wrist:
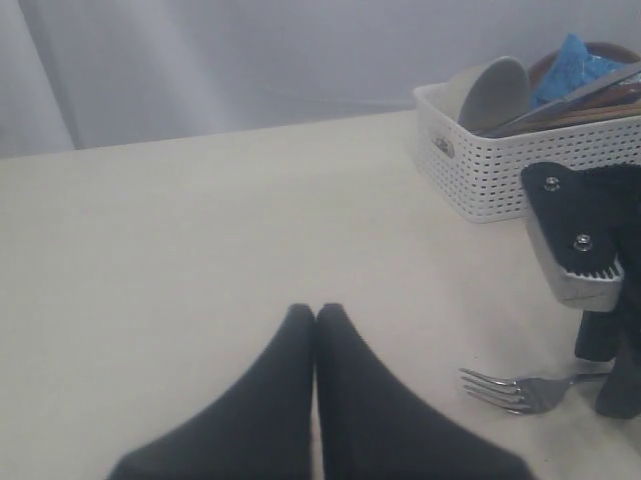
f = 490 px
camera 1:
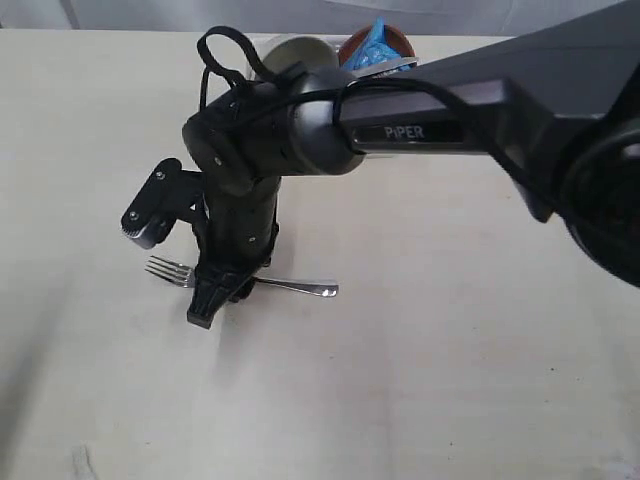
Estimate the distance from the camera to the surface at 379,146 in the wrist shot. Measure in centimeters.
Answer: 62.2 cm
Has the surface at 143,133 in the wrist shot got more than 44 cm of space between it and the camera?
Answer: Yep
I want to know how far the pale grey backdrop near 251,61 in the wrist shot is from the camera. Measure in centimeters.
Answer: 71.0 cm
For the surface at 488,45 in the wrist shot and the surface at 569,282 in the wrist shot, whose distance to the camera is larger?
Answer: The surface at 488,45 in the wrist shot
